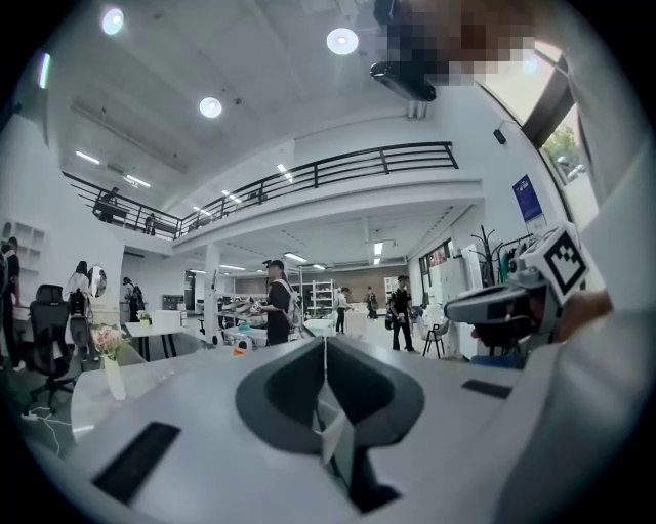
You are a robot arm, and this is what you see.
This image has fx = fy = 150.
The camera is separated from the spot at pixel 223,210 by 3.56 m.
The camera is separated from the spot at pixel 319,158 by 2.98 m.
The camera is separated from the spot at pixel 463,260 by 2.07 m.
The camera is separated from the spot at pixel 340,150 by 2.85 m.
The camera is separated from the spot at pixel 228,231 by 3.02 m.
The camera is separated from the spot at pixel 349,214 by 2.38 m.
